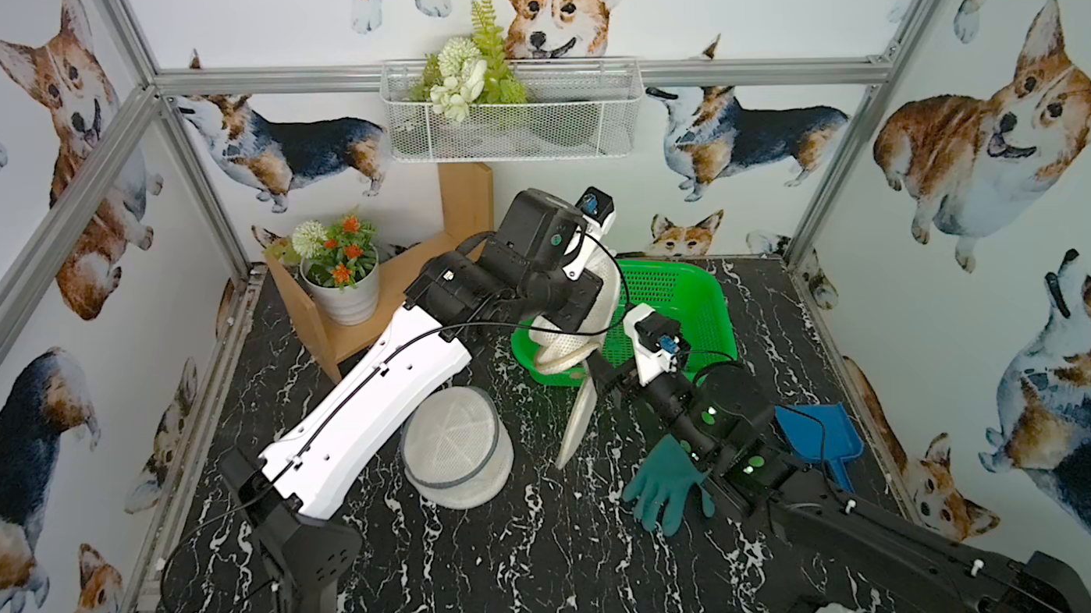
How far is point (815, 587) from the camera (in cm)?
82.9
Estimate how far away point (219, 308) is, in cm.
119.7
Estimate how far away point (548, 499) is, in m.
0.91
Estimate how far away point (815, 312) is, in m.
1.21
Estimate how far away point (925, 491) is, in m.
0.93
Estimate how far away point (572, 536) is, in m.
0.88
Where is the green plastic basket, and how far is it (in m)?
(697, 303), 1.087 m
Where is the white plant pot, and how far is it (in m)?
(347, 306), 0.989 m
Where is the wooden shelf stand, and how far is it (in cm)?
(467, 214), 106.2 cm
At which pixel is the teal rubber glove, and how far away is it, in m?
(662, 483), 0.909 m
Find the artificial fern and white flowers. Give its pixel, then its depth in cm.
(463, 73), 80.9 cm
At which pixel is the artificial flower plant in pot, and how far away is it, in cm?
(338, 261), 94.2 cm
